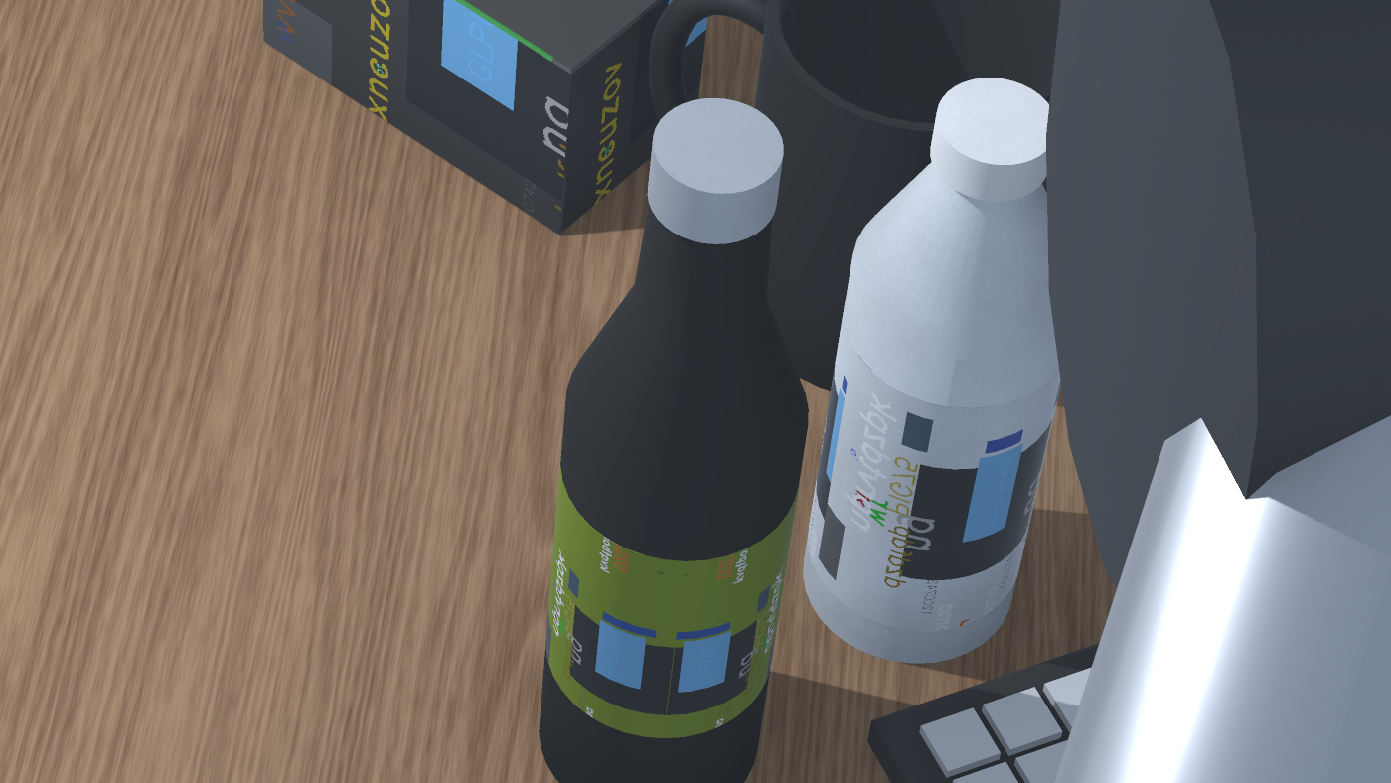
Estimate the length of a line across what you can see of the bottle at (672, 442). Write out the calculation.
Actual span ≈ 5.9 cm
Endpoints: (563, 433), (803, 454)
Span in the image = sqrt((803 - 563)^2 + (454 - 433)^2) = 241 px
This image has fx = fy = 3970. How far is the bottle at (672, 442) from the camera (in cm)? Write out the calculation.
Distance = focal length * actual span / span in the image = 3970 * 5.9 / 241 = 97.2 cm
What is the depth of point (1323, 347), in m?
0.480
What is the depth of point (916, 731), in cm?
106.9
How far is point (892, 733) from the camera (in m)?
1.068
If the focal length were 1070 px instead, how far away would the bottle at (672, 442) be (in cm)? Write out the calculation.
Distance = focal length * actual span / span in the image = 1070 * 5.9 / 241 = 26.2 cm
